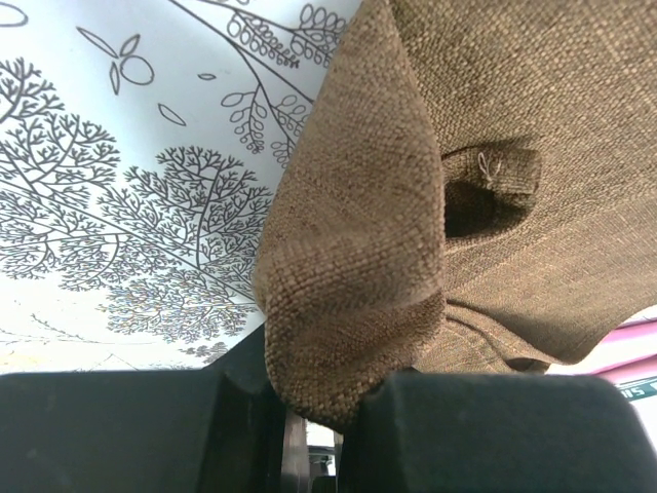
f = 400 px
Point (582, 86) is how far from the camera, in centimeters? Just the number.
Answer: 9.3
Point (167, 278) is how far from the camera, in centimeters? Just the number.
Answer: 13.4
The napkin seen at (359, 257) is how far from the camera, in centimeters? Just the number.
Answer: 7.5
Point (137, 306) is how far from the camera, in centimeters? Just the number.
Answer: 14.7
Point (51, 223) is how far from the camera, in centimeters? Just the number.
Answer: 10.3
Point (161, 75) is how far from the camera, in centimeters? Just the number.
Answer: 7.4
